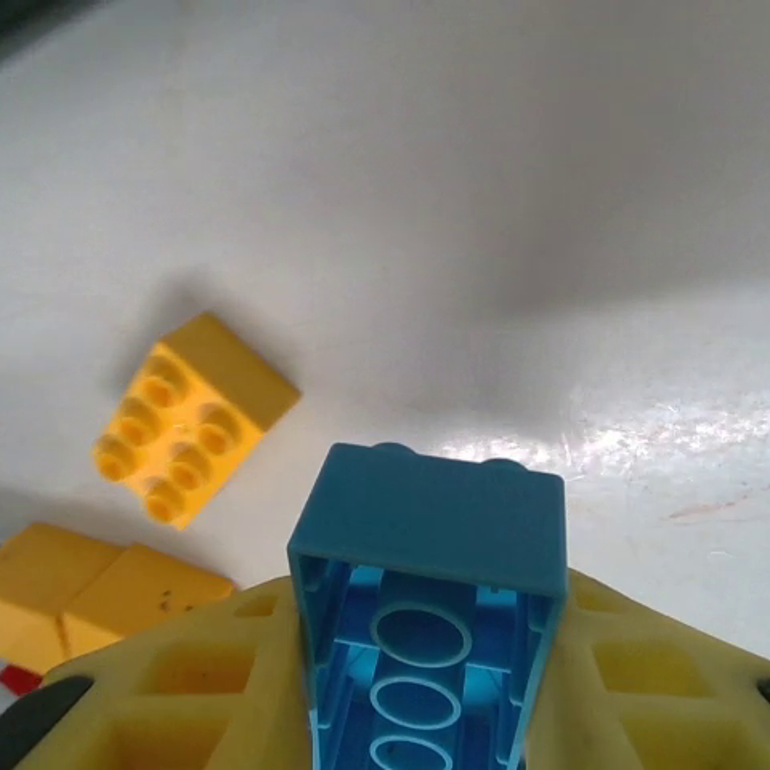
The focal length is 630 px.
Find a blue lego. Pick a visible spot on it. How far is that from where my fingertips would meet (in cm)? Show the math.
Where the fingertips would meet: at (423, 610), depth ≈ 9.4 cm
Blue lego: at (429, 560), depth ≈ 7.4 cm
Ahead = object depth - fingertip depth = 7.4 - 9.4 = -2.0 cm
Right of the fingertips ≈ 0.0 cm
Down from the fingertips ≈ -1.3 cm
Straight-line distance = √(ahead² + right² + down²) = √((-2.0)² + 0.0² + (-1.3)²) = 2.4 cm
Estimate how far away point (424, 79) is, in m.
0.12
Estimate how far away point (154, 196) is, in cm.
14.6
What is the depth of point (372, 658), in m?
0.10
